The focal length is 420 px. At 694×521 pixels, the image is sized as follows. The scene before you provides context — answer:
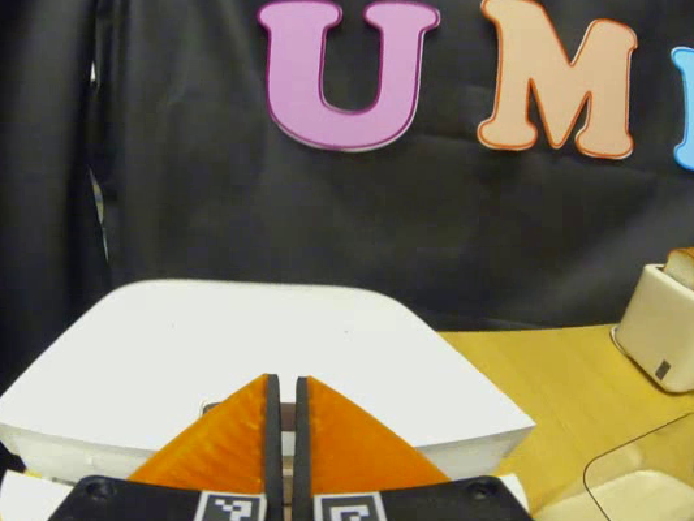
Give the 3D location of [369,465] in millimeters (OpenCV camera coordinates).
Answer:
(8, 60, 96)

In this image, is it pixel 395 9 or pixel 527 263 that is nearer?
pixel 395 9

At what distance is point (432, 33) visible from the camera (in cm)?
62.5

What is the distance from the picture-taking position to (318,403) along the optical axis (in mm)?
131

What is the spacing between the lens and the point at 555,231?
764 mm

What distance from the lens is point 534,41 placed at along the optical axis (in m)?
0.61

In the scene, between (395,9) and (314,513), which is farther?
(395,9)

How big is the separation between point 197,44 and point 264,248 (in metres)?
0.46

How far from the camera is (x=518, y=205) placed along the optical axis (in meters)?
0.75

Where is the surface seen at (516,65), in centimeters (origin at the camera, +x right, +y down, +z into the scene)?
(32.2, -38.0, 63.4)

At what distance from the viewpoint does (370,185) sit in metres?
0.75

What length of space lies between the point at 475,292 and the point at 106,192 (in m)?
0.75

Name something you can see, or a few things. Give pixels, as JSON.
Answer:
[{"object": "rice cooker", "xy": [240, 365]}]

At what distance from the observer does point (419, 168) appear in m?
0.73

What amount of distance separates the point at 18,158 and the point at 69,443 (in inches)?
22.47

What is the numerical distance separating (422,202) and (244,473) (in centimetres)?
70.8

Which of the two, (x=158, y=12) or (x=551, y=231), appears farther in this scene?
(x=551, y=231)

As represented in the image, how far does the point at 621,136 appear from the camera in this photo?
2.235 feet
